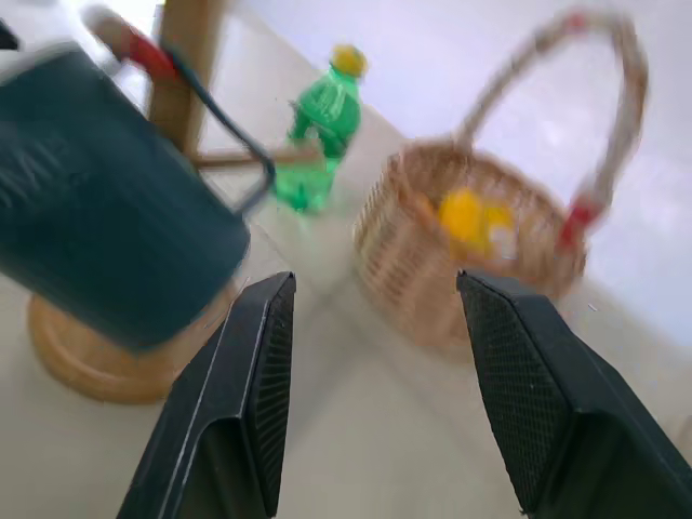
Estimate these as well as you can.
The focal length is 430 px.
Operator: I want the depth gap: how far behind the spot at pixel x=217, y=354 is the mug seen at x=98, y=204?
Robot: About 8 cm
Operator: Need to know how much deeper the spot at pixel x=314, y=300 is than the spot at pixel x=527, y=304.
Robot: About 29 cm
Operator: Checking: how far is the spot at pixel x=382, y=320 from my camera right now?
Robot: About 38 cm
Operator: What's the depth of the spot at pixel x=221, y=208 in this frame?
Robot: About 19 cm
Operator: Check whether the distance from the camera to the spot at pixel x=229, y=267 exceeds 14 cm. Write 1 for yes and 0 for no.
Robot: 1
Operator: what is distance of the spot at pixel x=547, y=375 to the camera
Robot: About 6 cm
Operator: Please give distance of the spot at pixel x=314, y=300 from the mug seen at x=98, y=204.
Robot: About 23 cm
